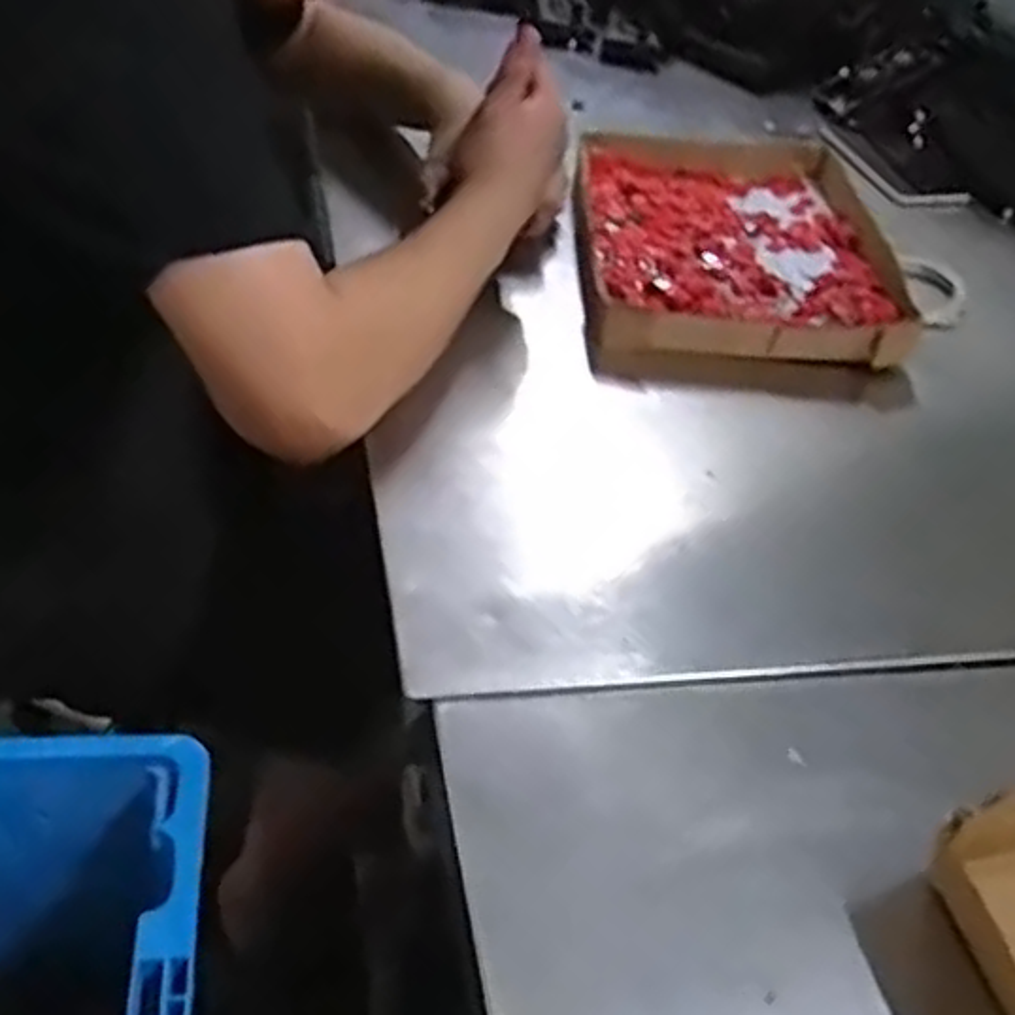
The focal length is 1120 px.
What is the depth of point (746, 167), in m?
0.882
